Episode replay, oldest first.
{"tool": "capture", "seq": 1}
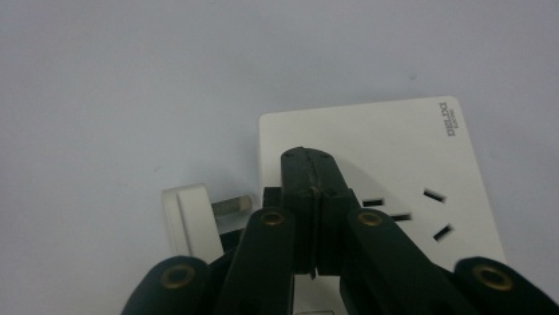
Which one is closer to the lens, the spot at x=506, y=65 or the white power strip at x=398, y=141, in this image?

the white power strip at x=398, y=141

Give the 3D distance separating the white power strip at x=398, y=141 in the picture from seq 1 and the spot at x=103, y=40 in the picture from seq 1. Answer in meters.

approx. 0.182 m

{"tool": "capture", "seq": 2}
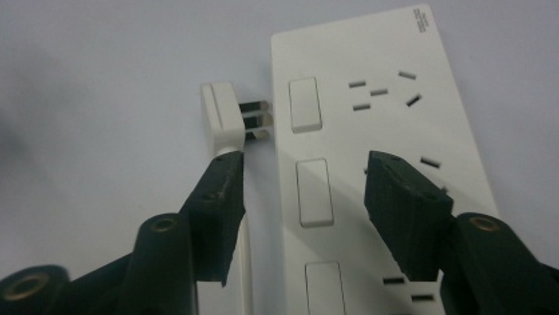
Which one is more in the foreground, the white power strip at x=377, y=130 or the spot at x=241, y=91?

the white power strip at x=377, y=130

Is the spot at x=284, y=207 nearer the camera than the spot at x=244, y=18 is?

yep

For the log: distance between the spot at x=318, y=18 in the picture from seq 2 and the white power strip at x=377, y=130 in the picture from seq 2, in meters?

approx. 0.105 m

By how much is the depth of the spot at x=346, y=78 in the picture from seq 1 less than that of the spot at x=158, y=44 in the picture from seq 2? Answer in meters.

0.064 m

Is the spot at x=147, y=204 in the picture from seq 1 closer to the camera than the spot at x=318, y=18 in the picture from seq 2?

yep

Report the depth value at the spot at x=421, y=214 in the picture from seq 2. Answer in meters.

approx. 0.069 m

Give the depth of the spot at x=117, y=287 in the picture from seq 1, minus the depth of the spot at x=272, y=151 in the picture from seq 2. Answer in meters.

-0.034 m

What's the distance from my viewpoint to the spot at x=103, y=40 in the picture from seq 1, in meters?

approx. 0.179 m

